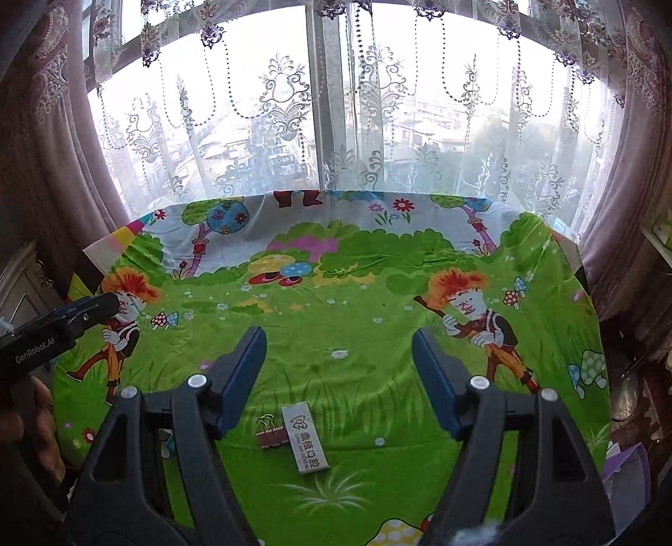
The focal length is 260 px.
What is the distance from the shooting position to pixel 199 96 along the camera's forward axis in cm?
43.8

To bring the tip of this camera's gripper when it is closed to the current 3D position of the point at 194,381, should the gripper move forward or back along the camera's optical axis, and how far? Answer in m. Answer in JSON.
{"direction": "back", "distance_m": 0.059}

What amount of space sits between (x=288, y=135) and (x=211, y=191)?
0.25 m

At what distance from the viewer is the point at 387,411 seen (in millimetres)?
250

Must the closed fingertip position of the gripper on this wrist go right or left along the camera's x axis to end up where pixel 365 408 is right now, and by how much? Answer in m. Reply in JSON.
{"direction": "right", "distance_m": 0.027}

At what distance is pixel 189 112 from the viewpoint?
1.496 ft

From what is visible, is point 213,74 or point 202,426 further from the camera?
point 213,74

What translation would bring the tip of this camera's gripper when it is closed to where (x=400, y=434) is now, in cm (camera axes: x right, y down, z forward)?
(6.3, 14.9, 9.8)

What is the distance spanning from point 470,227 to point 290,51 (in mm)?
553

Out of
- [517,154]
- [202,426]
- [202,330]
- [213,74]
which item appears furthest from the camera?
[517,154]

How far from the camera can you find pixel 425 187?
0.57 m

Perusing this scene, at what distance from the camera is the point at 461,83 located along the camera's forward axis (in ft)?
1.39

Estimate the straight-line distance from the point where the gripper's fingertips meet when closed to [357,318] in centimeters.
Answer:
23.8

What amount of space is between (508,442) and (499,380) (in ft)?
0.28

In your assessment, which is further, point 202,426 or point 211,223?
point 211,223

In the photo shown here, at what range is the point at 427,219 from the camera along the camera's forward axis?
51.3 centimetres

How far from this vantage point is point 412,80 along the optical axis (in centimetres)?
43.8

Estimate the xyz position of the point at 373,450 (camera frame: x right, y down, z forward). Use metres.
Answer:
(0.035, 0.197, 0.216)

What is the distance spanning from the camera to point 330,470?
0.653 feet

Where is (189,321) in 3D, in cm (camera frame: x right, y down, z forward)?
(-24.5, 9.8, 36.1)

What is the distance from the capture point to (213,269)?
1.521ft

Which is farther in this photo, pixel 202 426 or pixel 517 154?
pixel 517 154

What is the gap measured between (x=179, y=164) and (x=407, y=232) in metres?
0.58

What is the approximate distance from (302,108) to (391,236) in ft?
1.19

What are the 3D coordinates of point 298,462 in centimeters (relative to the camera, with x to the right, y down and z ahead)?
(-4.1, 19.9, 19.5)

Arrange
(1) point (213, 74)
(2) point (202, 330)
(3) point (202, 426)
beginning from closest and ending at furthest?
1. (3) point (202, 426)
2. (2) point (202, 330)
3. (1) point (213, 74)

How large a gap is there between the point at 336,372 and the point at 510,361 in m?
0.24
